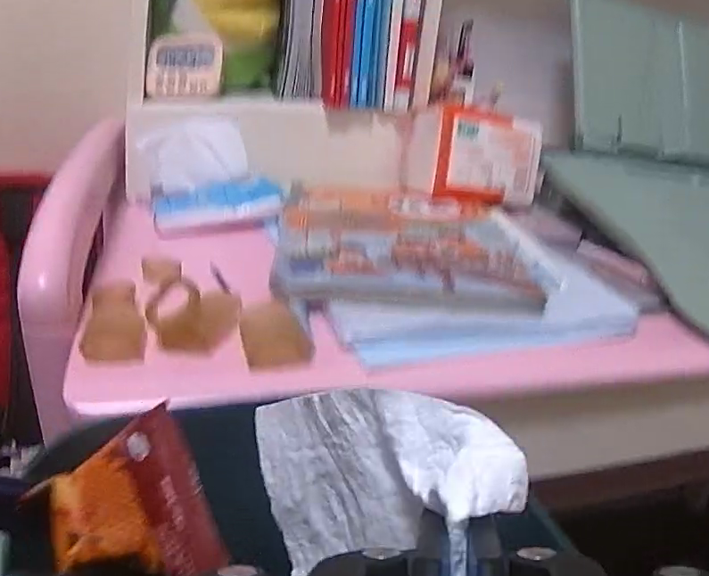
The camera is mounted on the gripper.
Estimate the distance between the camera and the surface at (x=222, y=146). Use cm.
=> Maybe 58.7 centimeters.
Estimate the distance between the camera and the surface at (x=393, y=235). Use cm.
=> Maybe 51.4 centimeters.
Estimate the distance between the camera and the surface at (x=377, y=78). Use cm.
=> Maybe 62.7 centimeters.
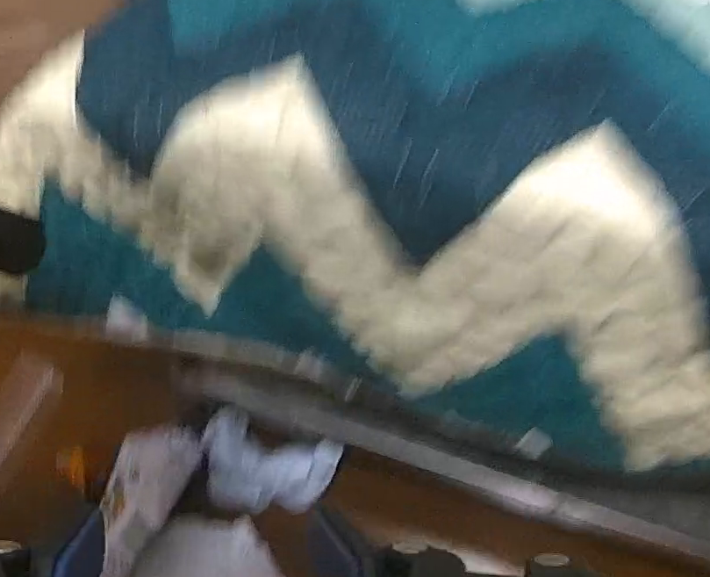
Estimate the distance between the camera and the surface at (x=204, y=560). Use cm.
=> Maybe 52.0 centimeters.
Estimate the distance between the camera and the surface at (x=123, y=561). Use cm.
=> Maybe 48.1 centimeters.
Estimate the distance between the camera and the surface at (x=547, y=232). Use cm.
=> Maybe 25.3 centimeters.
